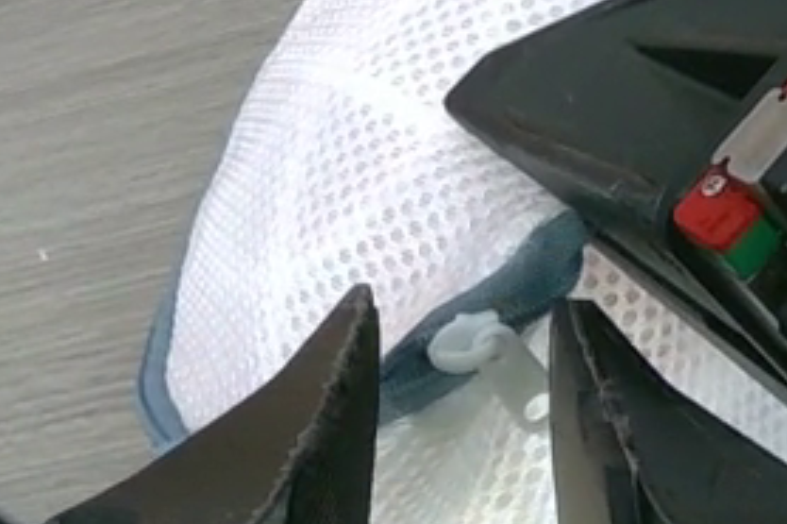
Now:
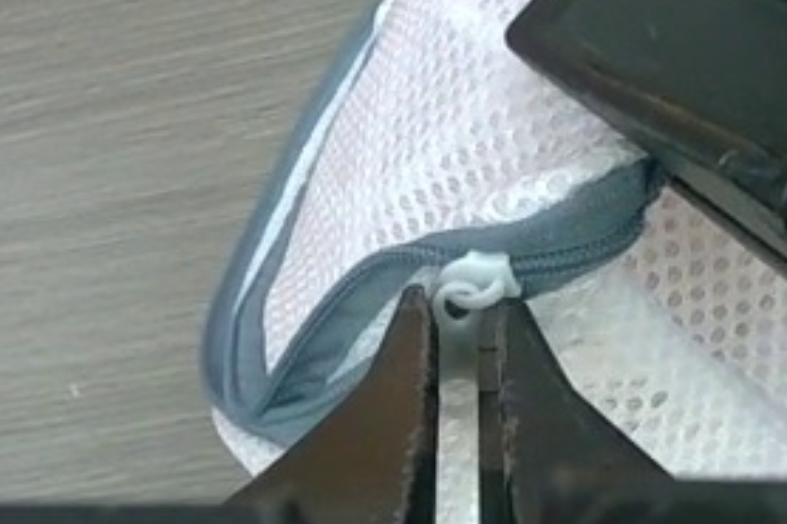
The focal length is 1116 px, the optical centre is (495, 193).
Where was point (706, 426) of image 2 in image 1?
hidden
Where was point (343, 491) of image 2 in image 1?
on the gripper
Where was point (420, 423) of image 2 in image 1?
on the gripper
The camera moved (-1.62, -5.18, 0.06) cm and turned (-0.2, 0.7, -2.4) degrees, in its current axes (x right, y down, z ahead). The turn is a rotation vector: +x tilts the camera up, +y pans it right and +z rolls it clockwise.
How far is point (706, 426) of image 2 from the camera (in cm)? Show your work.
Match in image 1: hidden, so can't triangulate
Depth by eye ≈ 19.9 cm
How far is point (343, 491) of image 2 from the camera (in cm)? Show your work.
Match in image 1: it moves with the camera, so can't triangulate
Depth by eye ≈ 8.4 cm
